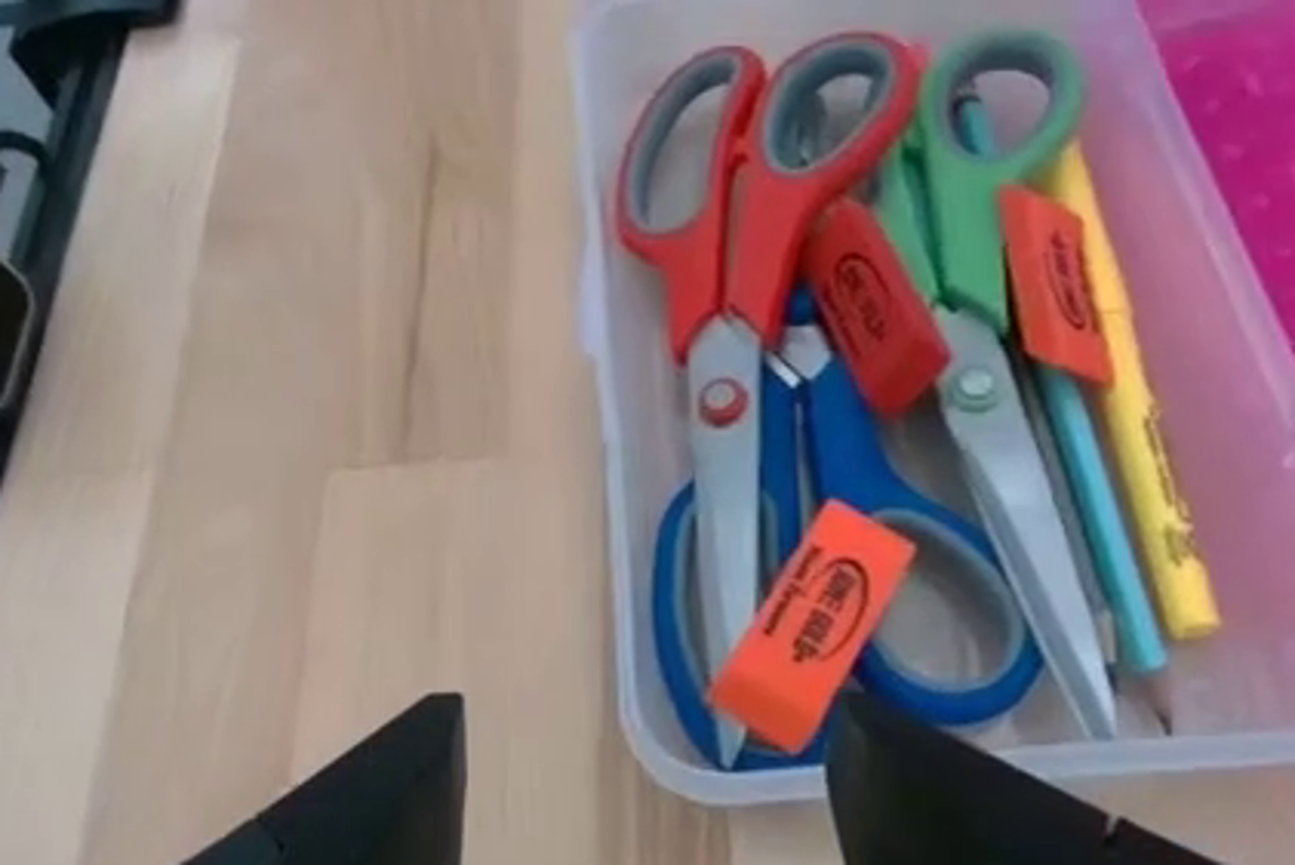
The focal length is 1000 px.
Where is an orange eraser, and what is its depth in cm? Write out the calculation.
Position in the image: (810, 626)
Opposite edges: (767, 598), (859, 654)
Span in the image = sqrt((859 - 767)^2 + (654 - 598)^2) = 108 px
True span: about 2.0 cm
Distance from the camera = focal length * true span / span in the image = 1000 * 2.0 / 108 = 18.5 cm
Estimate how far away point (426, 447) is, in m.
0.248
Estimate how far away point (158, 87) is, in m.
0.326
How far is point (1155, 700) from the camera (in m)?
0.192
